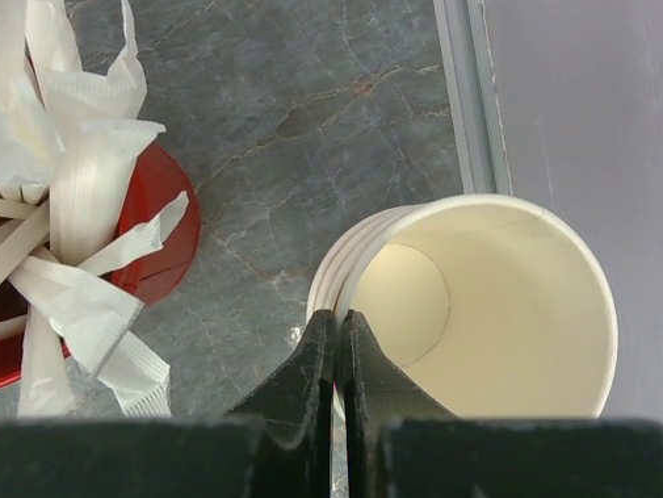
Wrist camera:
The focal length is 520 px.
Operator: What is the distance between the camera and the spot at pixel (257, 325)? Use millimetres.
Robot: About 305 mm.
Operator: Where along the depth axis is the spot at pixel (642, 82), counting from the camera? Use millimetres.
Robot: 221 mm, roughly.
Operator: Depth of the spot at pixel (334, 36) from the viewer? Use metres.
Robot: I'd say 0.304 m.
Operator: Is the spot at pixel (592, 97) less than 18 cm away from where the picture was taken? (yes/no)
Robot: no
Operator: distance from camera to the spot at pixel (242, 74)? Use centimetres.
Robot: Close to 29.8 cm.
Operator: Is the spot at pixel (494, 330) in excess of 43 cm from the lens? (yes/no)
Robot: no
